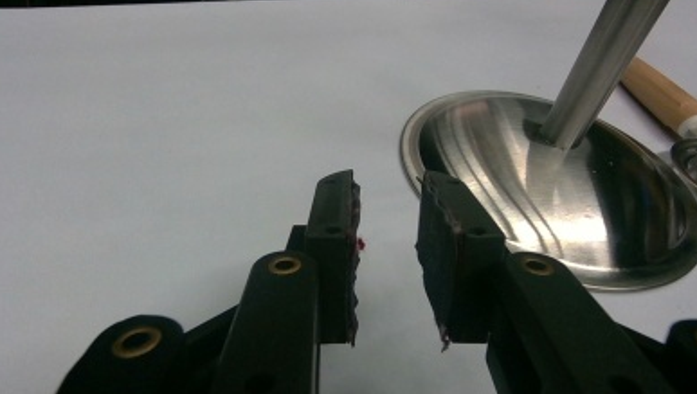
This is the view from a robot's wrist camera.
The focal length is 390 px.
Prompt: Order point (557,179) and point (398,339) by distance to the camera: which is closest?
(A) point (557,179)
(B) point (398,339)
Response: (B)

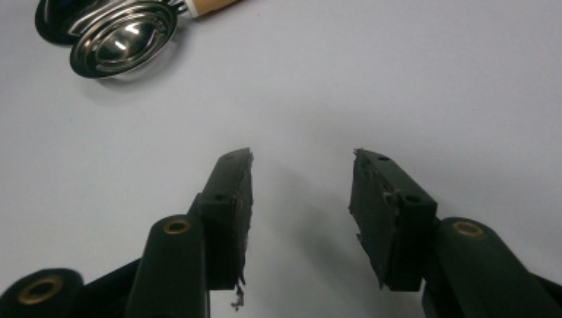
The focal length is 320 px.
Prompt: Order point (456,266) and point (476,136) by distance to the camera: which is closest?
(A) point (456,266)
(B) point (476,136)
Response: (A)

